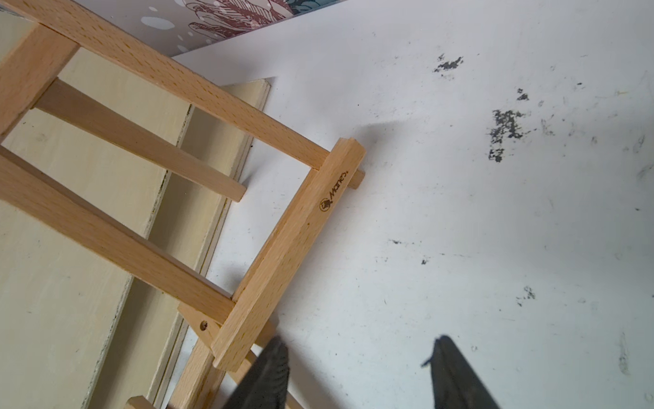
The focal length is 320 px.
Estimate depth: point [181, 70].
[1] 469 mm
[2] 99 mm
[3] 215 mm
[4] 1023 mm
3
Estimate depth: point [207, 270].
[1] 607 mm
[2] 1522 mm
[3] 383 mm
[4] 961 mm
3
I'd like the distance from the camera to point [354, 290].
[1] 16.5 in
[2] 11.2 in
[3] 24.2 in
2
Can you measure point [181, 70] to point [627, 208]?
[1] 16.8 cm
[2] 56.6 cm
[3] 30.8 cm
3
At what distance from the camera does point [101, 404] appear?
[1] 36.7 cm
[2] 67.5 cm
1
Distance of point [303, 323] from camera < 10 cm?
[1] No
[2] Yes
1
